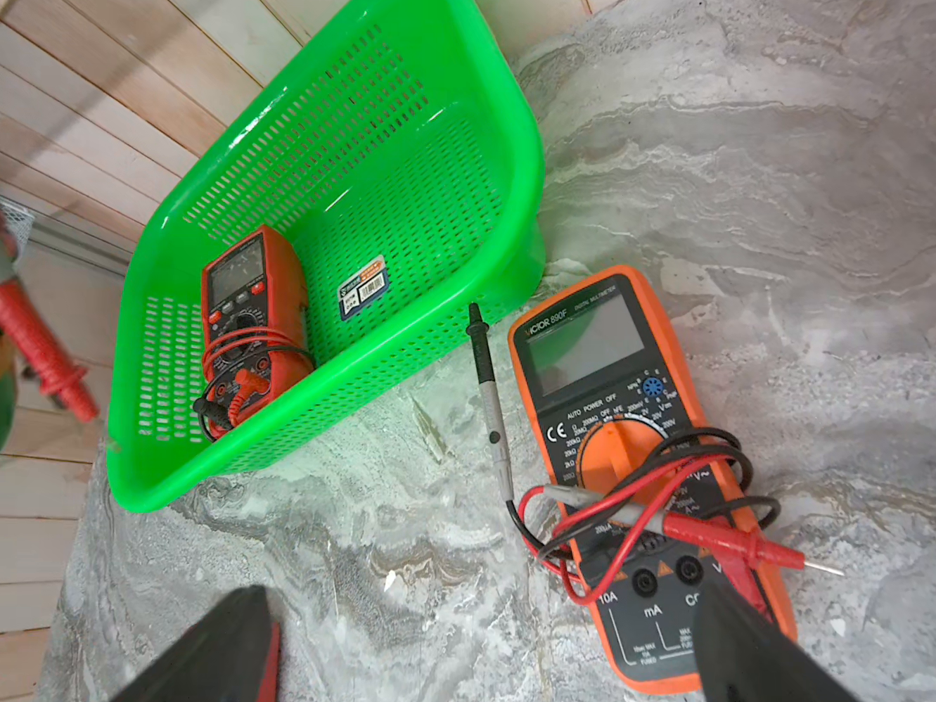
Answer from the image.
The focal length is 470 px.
Prompt: Between the basket seen at (382,154) and the red multimeter seen at (256,359), which object is the farther one from the gripper's fingertips?
Response: the basket

Prompt: To bring the Victor multimeter seen at (598,359) over to the basket seen at (382,154), does the robot need to move it down or up in the image?
Response: up

Prompt: Does sliding the basket seen at (382,154) across to the Victor multimeter seen at (598,359) bring it closer to the camera or take it farther from the camera?
Response: closer

Prompt: Horizontal position check: is the Victor multimeter seen at (598,359) right or left of the red multimeter seen at (256,359) in the image?
Response: right

